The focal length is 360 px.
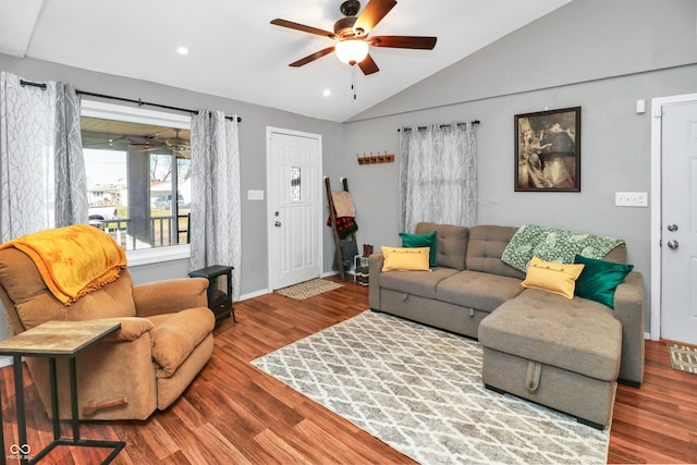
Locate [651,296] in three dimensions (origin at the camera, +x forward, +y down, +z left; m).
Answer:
(3.13, 0.56, -2.63)

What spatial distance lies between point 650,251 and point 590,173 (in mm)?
831

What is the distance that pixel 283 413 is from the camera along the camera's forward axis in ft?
7.10

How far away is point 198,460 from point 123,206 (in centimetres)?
283

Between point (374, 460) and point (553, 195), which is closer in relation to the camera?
point (374, 460)

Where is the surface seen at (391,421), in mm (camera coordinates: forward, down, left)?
(2068, 1086, -246)

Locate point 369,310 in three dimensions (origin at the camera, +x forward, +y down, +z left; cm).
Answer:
(394, 86, -23)

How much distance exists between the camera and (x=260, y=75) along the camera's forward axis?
12.5 ft

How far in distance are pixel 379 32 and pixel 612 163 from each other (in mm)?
2445

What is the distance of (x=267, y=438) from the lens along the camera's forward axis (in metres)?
1.95

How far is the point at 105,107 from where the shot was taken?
3219 mm

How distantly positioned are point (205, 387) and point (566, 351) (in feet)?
7.45

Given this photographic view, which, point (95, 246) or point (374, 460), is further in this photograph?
point (95, 246)

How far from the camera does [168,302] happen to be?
2686 mm

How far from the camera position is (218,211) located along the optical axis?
13.0 feet

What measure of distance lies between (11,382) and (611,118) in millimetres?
5186

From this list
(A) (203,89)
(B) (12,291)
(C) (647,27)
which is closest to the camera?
(B) (12,291)

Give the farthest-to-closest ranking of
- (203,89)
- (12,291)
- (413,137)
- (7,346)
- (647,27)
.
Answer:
(413,137), (203,89), (647,27), (12,291), (7,346)

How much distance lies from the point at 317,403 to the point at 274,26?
9.75 feet

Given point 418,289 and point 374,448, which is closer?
point 374,448

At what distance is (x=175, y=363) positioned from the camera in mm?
2141

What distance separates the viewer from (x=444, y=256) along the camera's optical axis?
156 inches

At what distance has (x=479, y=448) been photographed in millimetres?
1850
